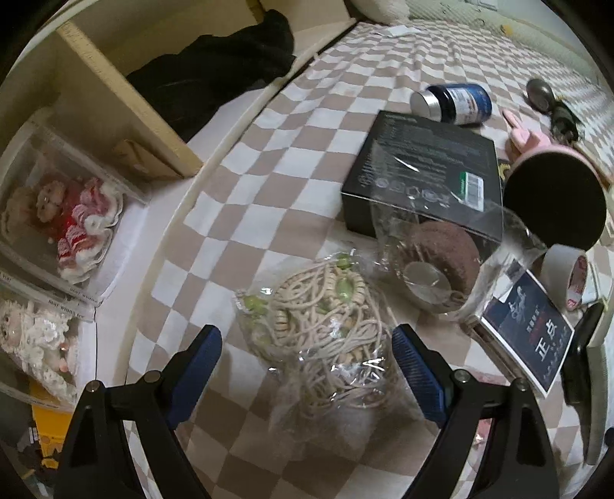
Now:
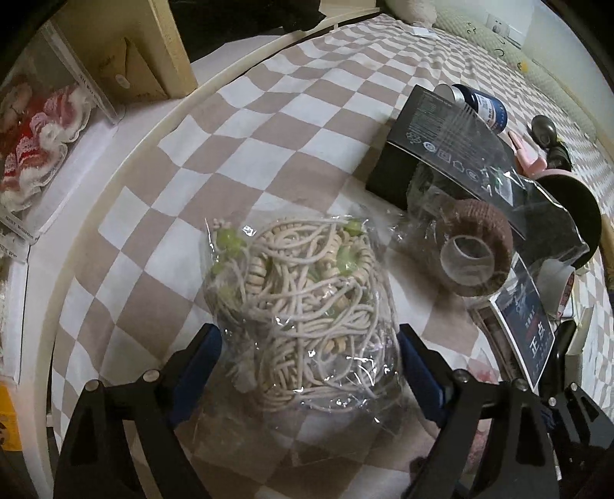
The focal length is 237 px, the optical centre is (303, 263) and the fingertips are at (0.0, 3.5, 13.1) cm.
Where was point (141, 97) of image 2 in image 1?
[161, 177]
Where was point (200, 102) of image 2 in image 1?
[209, 177]
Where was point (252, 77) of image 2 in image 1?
[247, 141]
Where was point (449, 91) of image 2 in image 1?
[420, 98]
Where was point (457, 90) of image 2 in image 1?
[429, 93]
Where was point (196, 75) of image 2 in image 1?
[199, 153]
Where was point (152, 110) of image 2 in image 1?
[172, 190]
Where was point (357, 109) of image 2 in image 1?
[339, 148]
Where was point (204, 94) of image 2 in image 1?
[211, 168]
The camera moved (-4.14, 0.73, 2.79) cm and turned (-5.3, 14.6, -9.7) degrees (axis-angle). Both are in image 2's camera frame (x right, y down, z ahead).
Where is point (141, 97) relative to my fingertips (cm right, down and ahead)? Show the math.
Match in image 1: (161, 177)
Lens distortion: too large to triangulate
Depth by eye ≈ 14.8 cm
Right of the camera ≈ -16.2 cm
Down from the camera ≈ -16.6 cm
From the fingertips = (right, down, depth) − fingertips = (-16.2, -16.6, 14.8) − (0.0, 3.5, 13.1) = (-16.2, -20.1, 1.7) cm
If I closed now, would that point be between the fingertips? no
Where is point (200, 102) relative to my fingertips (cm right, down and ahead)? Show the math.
Match in image 1: (209, 177)
Lens distortion: too large to triangulate
Depth by eye ≈ 14.3 cm
Right of the camera ≈ -8.3 cm
Down from the camera ≈ -12.9 cm
From the fingertips = (right, down, depth) − fingertips = (-8.3, -12.9, 14.3) − (0.0, 3.5, 13.1) = (-8.3, -16.4, 1.2) cm
If I closed now, would that point be between the fingertips? no
